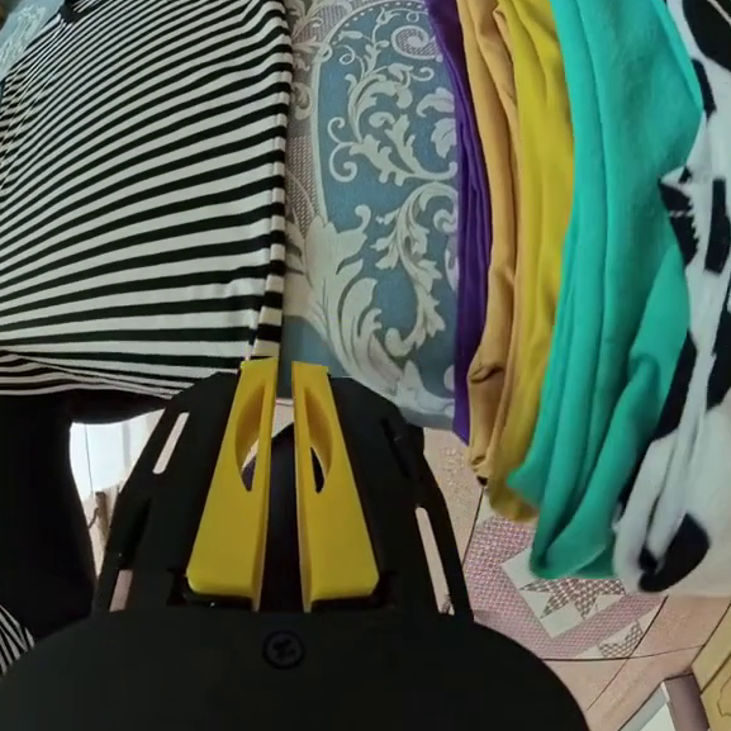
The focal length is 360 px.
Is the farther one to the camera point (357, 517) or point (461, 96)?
point (461, 96)

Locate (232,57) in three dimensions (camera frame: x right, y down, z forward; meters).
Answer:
(-0.091, -0.251, 0.211)

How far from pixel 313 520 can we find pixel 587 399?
0.081 metres

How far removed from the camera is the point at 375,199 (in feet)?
0.671

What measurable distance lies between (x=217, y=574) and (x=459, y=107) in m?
0.242

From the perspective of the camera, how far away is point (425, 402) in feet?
0.710

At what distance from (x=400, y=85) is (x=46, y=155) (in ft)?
1.336

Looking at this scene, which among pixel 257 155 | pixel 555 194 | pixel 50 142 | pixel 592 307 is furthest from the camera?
pixel 50 142

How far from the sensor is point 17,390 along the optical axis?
30.6 cm

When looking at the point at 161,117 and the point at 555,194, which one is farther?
the point at 161,117

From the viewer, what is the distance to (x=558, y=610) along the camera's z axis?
74.0cm

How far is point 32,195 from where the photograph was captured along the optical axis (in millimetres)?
273

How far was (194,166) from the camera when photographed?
224mm

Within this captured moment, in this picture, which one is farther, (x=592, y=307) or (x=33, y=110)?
(x=33, y=110)

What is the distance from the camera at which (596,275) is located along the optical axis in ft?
0.284

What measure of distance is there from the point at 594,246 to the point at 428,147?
15.2 centimetres

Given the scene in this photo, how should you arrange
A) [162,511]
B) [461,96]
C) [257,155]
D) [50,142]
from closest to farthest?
1. [162,511]
2. [461,96]
3. [257,155]
4. [50,142]

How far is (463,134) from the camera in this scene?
186mm

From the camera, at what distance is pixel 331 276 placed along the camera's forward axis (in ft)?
0.690

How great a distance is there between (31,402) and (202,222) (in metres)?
0.368

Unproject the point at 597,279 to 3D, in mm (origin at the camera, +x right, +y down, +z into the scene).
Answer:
(64, -23, 87)

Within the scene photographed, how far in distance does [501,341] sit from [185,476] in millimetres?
147

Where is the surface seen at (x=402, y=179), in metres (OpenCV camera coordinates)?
(0.026, -0.111, 0.201)
